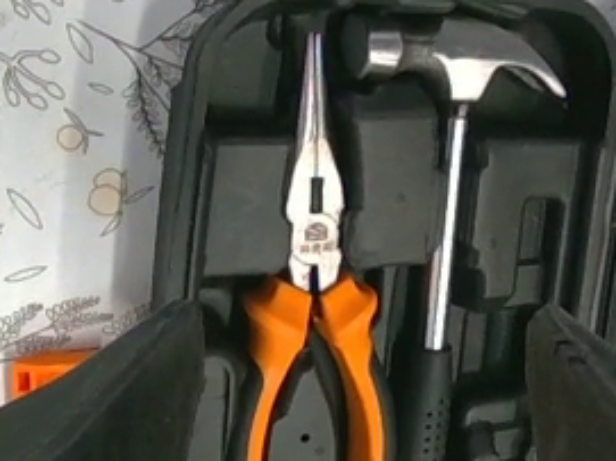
<question>Estimate the distance between the camera and the surface at column 128, row 314.</question>
<answer>0.267 m</answer>
<question>the surface at column 439, row 409 vs the surface at column 217, row 455, which is further away</question>
<answer>The surface at column 439, row 409</answer>
<question>Is the surface at column 601, row 69 at less than 0.6 m from the camera?</question>
<answer>Yes</answer>
<question>How far is the surface at column 471, row 110 from me, looking through this camera?</question>
<answer>0.270 m</answer>
<question>How far does the camera sit from the surface at column 603, row 191?</question>
<answer>0.285 m</answer>
<question>How far back from the lens is the surface at column 367, row 26?</question>
<answer>0.246 m</answer>
